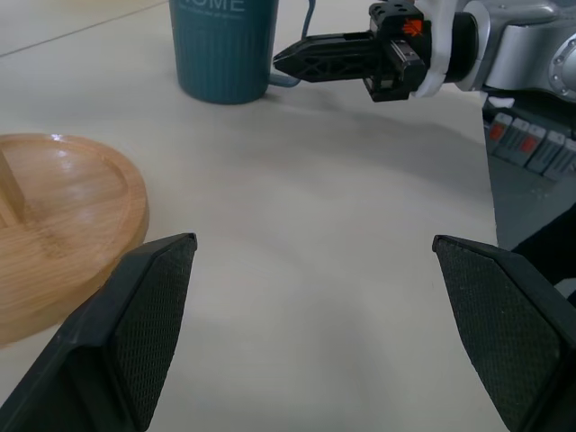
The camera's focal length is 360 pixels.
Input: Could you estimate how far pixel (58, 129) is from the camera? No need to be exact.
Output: roughly 23 cm
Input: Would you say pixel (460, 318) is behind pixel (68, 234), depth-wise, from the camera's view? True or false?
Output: false
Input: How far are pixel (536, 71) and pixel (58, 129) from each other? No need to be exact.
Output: roughly 32 cm
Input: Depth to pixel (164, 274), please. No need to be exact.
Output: roughly 8 cm
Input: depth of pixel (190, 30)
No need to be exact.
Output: roughly 25 cm
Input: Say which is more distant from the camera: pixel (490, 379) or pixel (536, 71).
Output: pixel (536, 71)
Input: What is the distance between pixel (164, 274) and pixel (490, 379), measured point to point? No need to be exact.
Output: roughly 7 cm
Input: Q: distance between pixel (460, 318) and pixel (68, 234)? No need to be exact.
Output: roughly 17 cm
